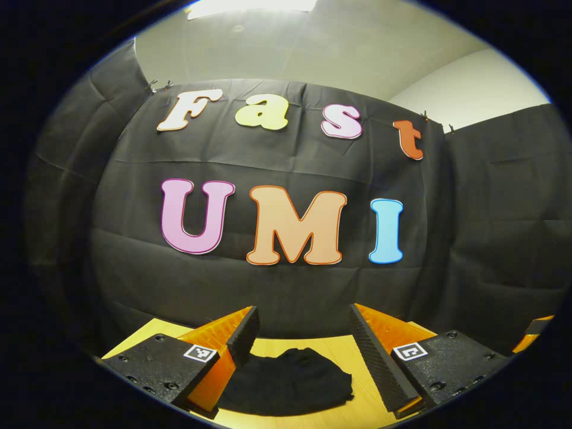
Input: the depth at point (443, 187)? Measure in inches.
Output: Approximately 27.2 in
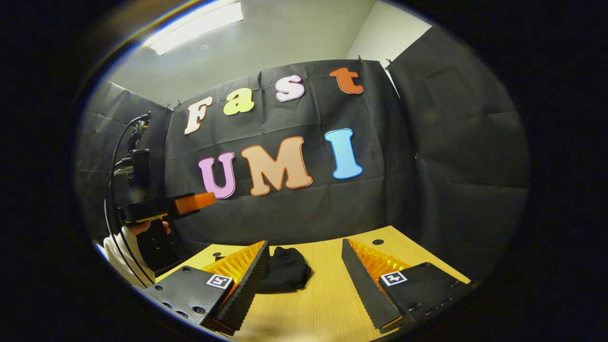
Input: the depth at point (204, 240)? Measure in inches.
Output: Approximately 29.4 in
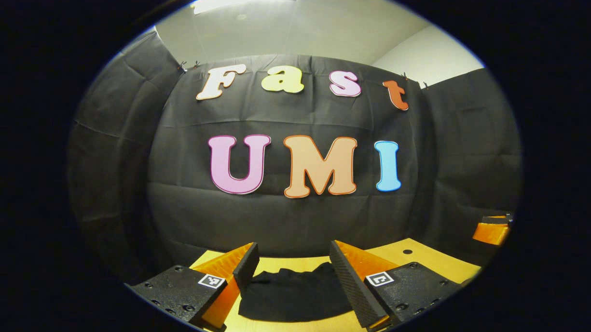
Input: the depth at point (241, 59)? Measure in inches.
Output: Approximately 28.7 in
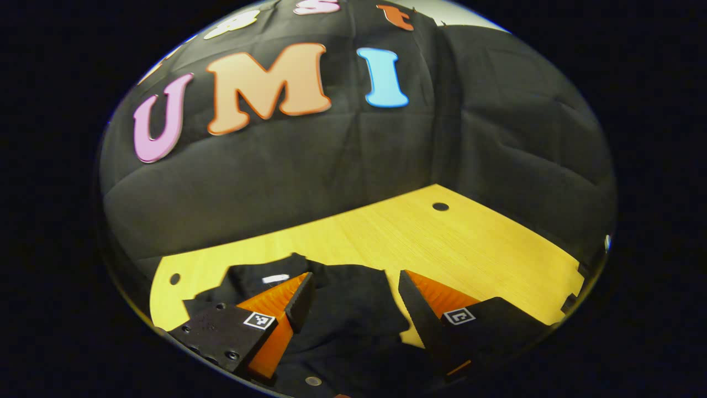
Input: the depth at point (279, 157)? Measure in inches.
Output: Approximately 17.1 in
